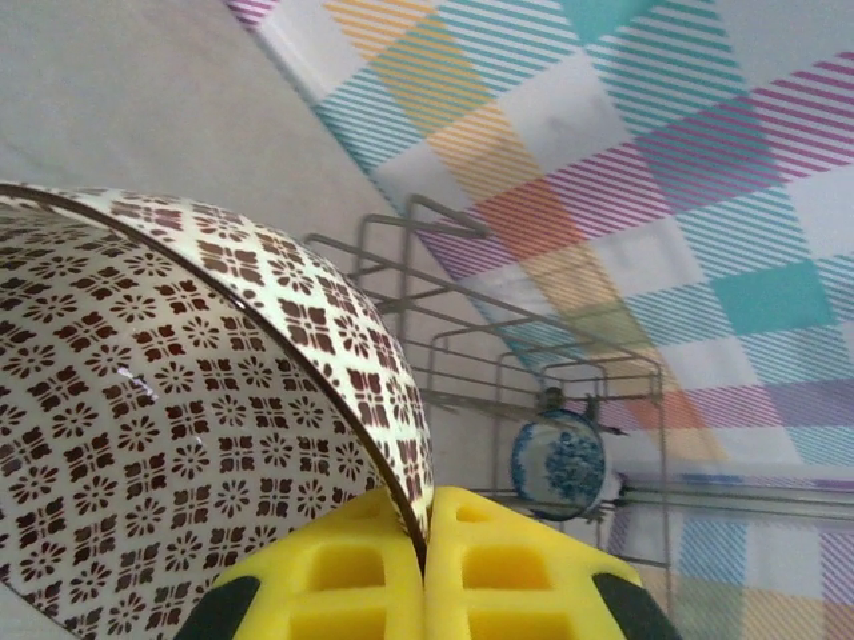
| blue-white bowl position in the image | [561, 460] |
| rack (x, y) | [441, 307] |
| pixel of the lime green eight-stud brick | No lime green eight-stud brick in view |
| estimated depth of the brown-and-white patterned bowl at [174, 400] (m) | 0.140 |
